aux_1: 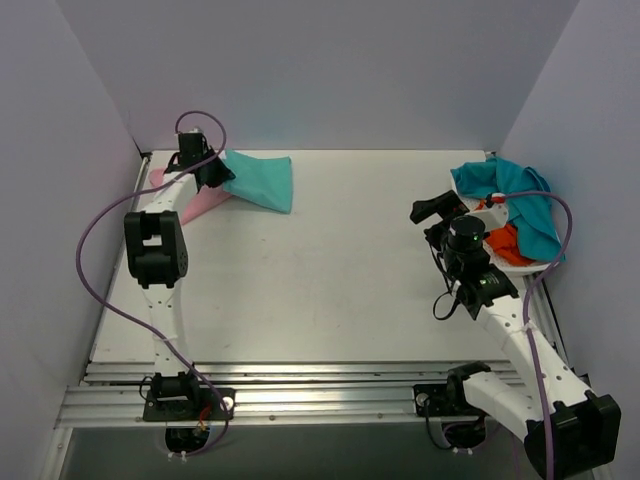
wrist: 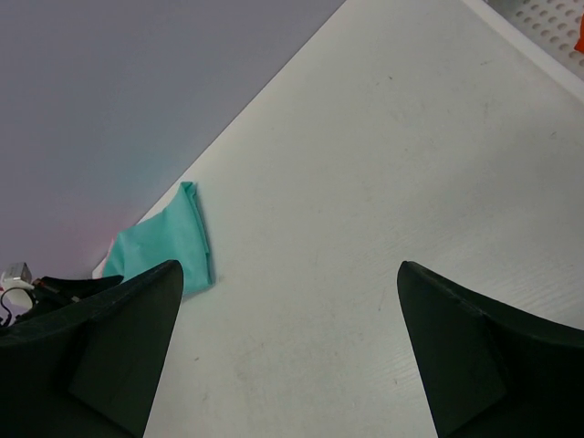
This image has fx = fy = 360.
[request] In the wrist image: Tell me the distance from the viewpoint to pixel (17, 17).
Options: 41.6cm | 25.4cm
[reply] 41.6cm
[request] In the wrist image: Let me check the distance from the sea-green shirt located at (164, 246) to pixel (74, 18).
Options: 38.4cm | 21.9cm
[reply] 38.4cm
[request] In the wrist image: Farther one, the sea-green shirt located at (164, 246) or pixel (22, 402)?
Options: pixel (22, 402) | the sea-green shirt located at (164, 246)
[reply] the sea-green shirt located at (164, 246)
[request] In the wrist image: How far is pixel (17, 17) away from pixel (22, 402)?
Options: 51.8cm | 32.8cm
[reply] 51.8cm
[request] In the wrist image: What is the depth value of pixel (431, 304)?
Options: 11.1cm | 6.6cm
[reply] 11.1cm
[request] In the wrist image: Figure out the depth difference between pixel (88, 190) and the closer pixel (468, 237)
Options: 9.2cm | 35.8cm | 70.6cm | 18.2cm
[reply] 35.8cm
